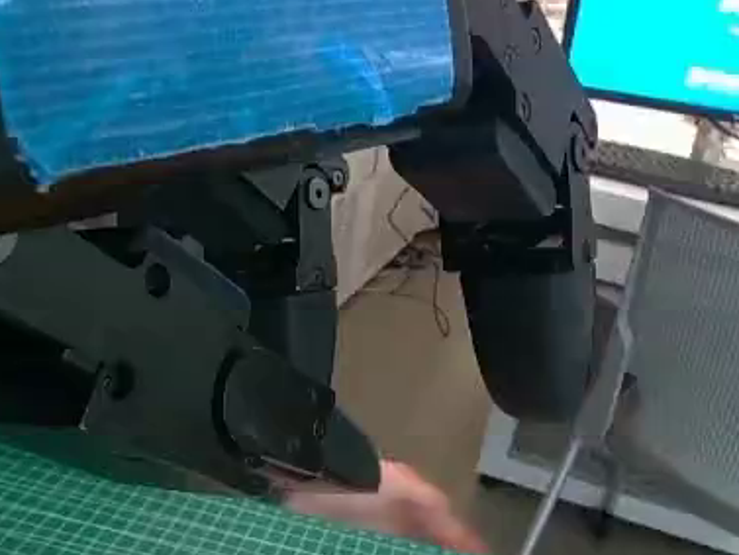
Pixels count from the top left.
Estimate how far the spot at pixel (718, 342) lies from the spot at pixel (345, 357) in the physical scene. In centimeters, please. Approximately 119.9 cm.
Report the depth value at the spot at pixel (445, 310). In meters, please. It's about 2.379 m away.
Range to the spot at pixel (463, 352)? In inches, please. The camera is 84.2 in from the spot at pixel (463, 352).
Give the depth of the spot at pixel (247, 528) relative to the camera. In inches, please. The depth is 16.8 in.
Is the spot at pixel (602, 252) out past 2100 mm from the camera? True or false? False
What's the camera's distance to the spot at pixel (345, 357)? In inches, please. Roughly 78.8 in.
